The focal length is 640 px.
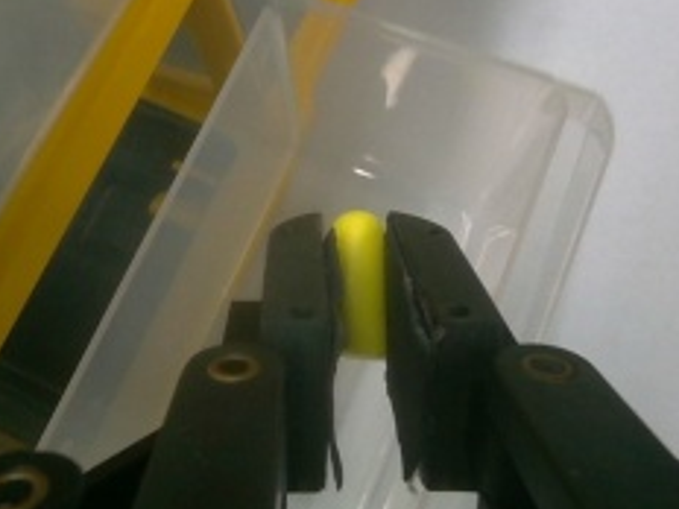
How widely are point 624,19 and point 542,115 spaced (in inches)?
5.97

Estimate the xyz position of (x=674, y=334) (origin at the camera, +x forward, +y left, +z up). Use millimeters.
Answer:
(221, -111, -27)

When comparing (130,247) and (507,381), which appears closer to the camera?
(507,381)

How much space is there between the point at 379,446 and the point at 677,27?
195 mm

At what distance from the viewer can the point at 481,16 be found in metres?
0.252

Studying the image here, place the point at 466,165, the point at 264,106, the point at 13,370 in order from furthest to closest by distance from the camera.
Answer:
the point at 466,165, the point at 13,370, the point at 264,106

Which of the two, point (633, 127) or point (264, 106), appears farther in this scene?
point (633, 127)

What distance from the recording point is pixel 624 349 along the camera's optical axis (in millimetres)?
220

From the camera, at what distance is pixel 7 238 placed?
0.109 meters

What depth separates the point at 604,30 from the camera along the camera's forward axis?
250 millimetres

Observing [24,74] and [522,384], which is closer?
[522,384]

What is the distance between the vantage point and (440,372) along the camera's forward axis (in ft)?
0.221

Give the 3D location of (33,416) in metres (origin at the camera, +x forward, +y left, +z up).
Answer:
(0.206, 0.102, -0.054)

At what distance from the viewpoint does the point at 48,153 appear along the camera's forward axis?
0.113 metres

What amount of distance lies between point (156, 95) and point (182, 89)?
0.046 ft

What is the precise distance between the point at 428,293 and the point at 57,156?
3.07 inches

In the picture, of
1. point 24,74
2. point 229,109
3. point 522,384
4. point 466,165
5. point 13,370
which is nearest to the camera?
point 522,384

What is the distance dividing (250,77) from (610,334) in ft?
0.495

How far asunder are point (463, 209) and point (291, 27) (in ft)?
0.342

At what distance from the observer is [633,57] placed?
24.7 centimetres

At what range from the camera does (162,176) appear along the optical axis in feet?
0.724

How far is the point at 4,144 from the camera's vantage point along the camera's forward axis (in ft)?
0.355

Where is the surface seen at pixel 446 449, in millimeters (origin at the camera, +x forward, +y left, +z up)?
(70, -11, -21)
